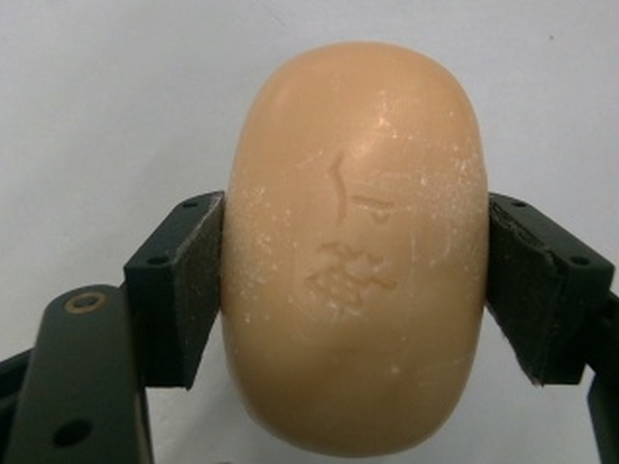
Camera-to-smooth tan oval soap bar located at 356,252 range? about 79 millimeters
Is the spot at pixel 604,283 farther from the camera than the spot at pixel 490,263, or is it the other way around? the spot at pixel 490,263
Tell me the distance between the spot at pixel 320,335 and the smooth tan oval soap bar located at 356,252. about 17 millimeters
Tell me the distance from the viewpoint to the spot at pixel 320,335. about 80 millimeters
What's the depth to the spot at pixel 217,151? about 154 millimeters
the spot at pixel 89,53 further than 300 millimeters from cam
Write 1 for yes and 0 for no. 0
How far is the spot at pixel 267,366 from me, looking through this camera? about 84 millimeters
